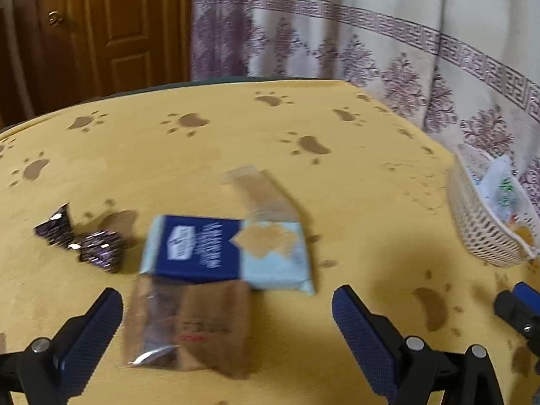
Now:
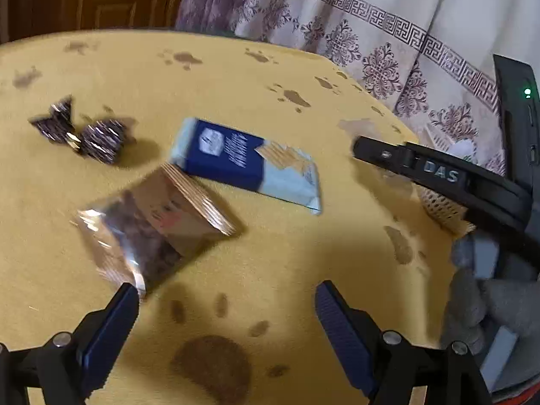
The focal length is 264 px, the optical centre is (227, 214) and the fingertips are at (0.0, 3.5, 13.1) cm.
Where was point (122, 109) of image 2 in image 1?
[125, 199]
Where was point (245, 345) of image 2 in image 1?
out of view
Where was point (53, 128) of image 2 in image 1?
[56, 235]
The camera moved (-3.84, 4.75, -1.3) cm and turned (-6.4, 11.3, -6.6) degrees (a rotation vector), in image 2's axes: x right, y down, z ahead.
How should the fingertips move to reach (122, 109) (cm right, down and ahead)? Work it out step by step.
Same point in image 1: (125, 199)
Lens distortion: too large to triangulate
Depth ≈ 22.1 cm
Right of the camera ≈ -9.9 cm
Down from the camera ≈ -9.9 cm
Offset = (right, down, depth) − fingertips = (-9.9, -9.9, 22.1) − (0.0, 3.5, 13.1) = (-9.9, -13.4, 9.0) cm
Is that point where the fingertips would close? no
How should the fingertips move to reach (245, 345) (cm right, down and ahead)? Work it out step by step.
Same point in image 1: out of view, so can't triangulate
Depth ≈ 13.3 cm
Right of the camera ≈ 1.0 cm
Down from the camera ≈ 7.3 cm
Offset = (right, down, depth) − fingertips = (1.0, 7.3, 13.3) − (0.0, 3.5, 13.1) = (1.0, 3.8, 0.2) cm
Is that point where the fingertips would close? no
